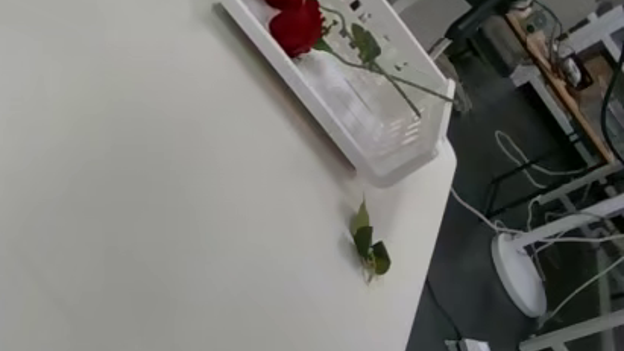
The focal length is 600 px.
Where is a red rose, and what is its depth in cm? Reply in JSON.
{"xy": [296, 32], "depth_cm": 80.7}
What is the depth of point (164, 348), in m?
0.468
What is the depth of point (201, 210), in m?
0.576
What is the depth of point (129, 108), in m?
0.577
